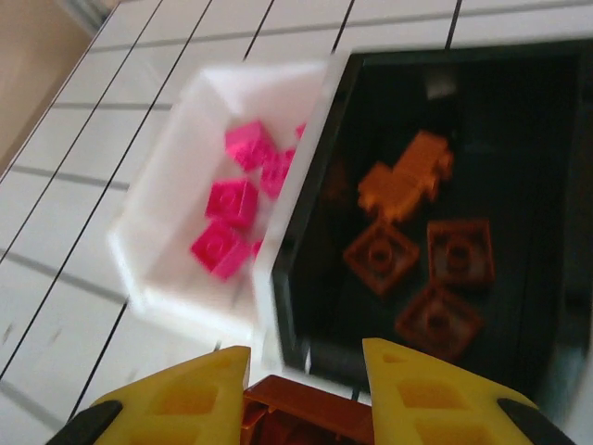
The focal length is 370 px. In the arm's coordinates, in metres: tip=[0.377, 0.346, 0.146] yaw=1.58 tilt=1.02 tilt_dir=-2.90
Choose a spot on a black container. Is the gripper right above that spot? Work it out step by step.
Black container: pixel (519, 120)
Spot straight below the gripper: (389, 399)
Gap right in the image ≈ 0.097 m
Gap up in the image ≈ 0.135 m
Image right, in the arm's axes = (cos(yaw), sin(yaw)) = (cos(1.58), sin(1.58)) = (-0.009, 1.000)
Image up, in the arm's axes = (-sin(yaw), cos(yaw)) = (-1.000, -0.009)
Move = gap right · image right + gap up · image up = 0.097 · (-0.009, 1.000) + 0.135 · (-1.000, -0.009) = (-0.136, 0.096) m
Target = tip + move = (0.377, 0.346) + (-0.136, 0.096) = (0.241, 0.442) m
Length of the move = √((-0.136)² + 0.096²) = 0.166 m
Lined up (within 0.02 m)? 0.166 ≥ 0.02, so no
